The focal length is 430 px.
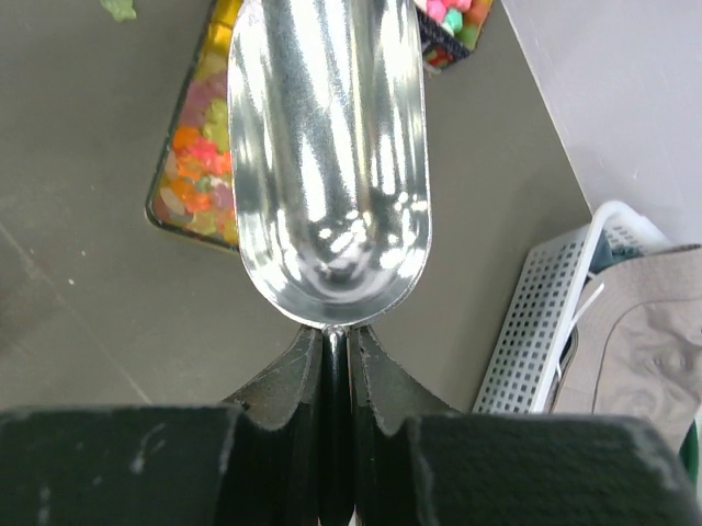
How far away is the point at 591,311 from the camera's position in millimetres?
437

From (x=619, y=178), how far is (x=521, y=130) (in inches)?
5.13

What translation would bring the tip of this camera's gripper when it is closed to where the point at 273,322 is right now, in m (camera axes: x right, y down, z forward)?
(-0.060, 0.026, 0.209)

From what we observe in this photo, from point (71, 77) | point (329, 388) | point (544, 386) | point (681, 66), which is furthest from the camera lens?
point (681, 66)

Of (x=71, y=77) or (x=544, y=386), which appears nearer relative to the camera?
(x=71, y=77)

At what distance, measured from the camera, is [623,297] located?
1.468 feet

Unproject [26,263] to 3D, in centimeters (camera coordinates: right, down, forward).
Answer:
(-21.3, -0.2, 28.0)

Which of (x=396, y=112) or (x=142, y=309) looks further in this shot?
(x=142, y=309)

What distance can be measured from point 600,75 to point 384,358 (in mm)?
487

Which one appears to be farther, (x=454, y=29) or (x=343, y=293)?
(x=454, y=29)

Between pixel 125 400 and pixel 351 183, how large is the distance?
0.274m

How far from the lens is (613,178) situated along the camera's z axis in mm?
505

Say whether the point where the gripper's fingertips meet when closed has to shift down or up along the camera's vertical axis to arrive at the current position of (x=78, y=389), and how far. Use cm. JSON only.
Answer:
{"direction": "down", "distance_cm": 6.5}

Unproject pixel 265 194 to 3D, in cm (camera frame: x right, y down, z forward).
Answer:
(-2.4, -2.1, 12.3)

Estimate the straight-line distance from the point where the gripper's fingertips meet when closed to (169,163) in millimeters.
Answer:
222

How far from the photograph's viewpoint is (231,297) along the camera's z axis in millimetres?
342

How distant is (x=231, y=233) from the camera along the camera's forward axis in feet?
1.067

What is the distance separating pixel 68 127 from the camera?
29.0 cm

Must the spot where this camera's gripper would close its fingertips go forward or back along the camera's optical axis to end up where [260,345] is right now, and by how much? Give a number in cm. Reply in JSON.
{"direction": "forward", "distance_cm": 20.3}

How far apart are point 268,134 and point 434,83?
36.4cm

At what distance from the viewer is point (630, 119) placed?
0.455m

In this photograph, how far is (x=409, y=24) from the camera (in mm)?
117

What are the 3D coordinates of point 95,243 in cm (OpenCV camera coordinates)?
(-17.8, -1.6, 29.8)

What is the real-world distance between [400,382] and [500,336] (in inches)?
15.96

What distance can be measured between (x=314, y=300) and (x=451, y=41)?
0.345 meters

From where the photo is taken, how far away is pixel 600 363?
43.1 centimetres

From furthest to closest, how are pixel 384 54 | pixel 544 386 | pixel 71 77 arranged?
pixel 544 386
pixel 71 77
pixel 384 54
